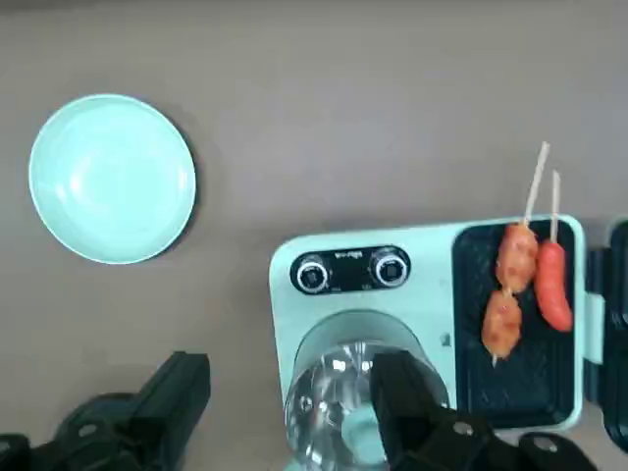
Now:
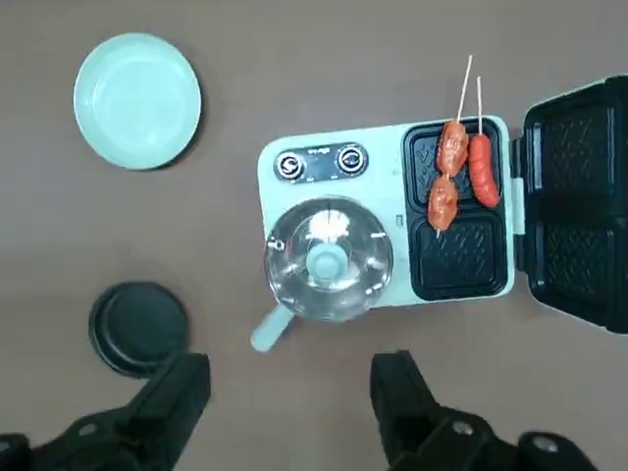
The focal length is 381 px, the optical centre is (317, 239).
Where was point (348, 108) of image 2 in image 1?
[381, 191]
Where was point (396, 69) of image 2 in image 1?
[441, 144]
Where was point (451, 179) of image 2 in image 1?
[515, 295]
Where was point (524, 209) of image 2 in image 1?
[603, 333]
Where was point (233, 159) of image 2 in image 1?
[235, 250]
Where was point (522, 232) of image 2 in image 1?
[598, 359]
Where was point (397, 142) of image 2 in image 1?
[448, 246]
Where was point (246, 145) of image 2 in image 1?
[252, 234]
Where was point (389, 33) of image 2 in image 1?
[433, 100]
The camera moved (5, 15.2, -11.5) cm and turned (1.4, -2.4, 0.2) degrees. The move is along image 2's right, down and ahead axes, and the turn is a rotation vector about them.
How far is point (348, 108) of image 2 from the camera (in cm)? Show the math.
In image 1: (381, 191)
Lens distortion: small
Without the rotation = (381, 191) rotated by (-1.4, 2.4, -0.2) degrees = (397, 200)
Shift in y = 200 - 108 = 92 px
Pixels from centre = 200 - 239 = -39 px
Depth = (focal length * move down - pixels from centre * move ahead) / shift = (381 * 15.2 - (-39) * (-11.5)) / 92 = (5791.2 - 448.5) / 92 = 5342.7 / 92 = 58.1 cm
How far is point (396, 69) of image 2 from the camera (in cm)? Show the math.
In image 1: (441, 144)
Lens distortion: small
Without the rotation = (441, 144) rotated by (-1.4, 2.4, -0.2) degrees = (458, 152)
Shift in y = 152 - 69 = 83 px
Pixels from centre = 152 - 239 = -87 px
Depth = (focal length * move down - pixels from centre * move ahead) / shift = (381 * 15.2 - (-87) * (-11.5)) / 83 = (5791.2 - 1000.5) / 83 = 4790.7 / 83 = 57.7 cm
